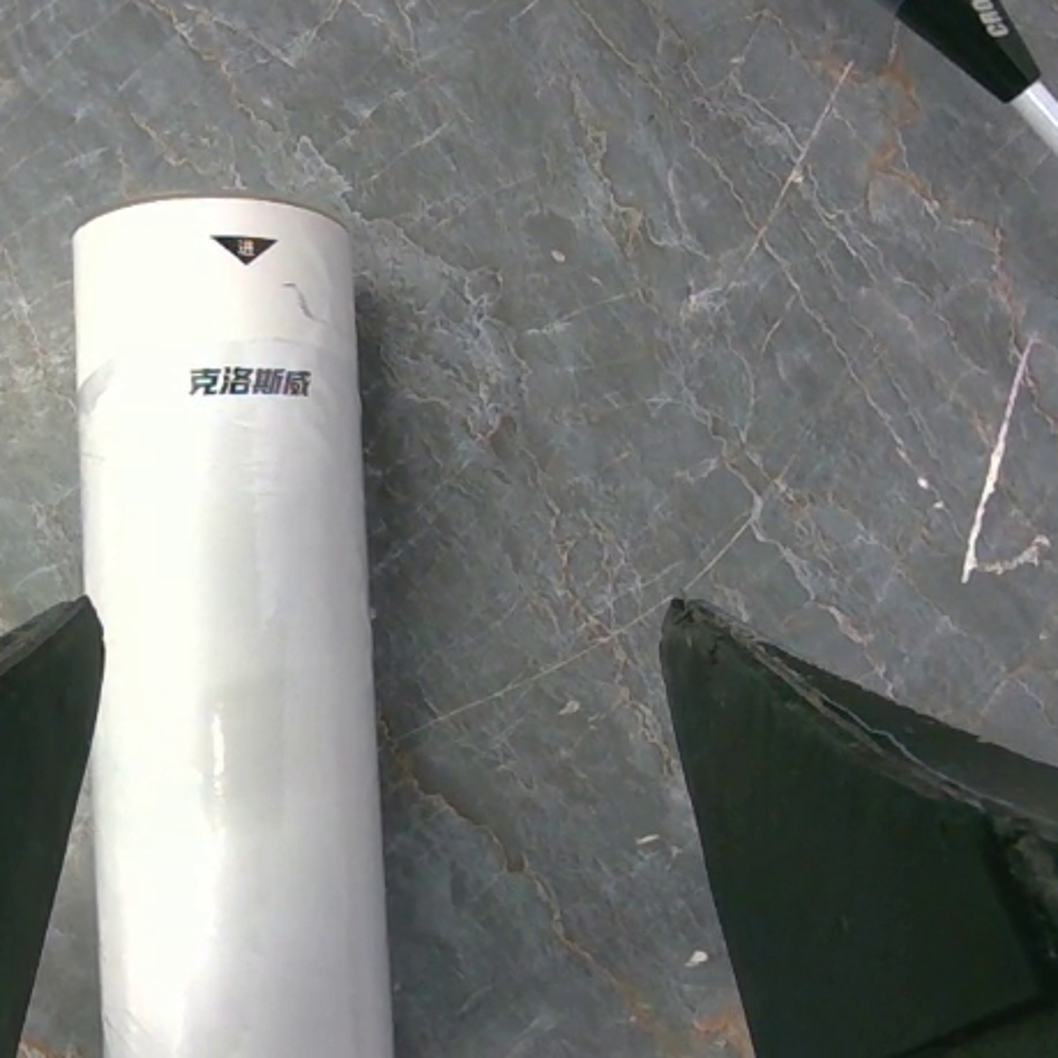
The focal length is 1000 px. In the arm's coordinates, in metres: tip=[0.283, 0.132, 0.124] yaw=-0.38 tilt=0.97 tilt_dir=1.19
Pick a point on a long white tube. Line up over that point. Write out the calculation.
Long white tube: pixel (243, 943)
Where the gripper would land: (386, 606)
Offset right in the image ~ -0.029 m
Offset up in the image ~ -0.069 m
Image right, in the arm's axes = (cos(yaw), sin(yaw)) = (cos(-0.38), sin(-0.38)) = (0.929, -0.371)
Image up, in the arm's axes = (-sin(yaw), cos(yaw)) = (0.371, 0.929)
Move = offset right * image right + offset up * image up = -0.029 * (0.929, -0.371) + (-0.069) * (0.371, 0.929) = (-0.053, -0.053) m
Target = tip + move = (0.283, 0.132) + (-0.053, -0.053) = (0.230, 0.079) m
Length of the move = sqrt((-0.053)**2 + (-0.053)**2) = 0.075 m
Lined up to begin with (within 0.02 m)? 0.075 >= 0.02, so no
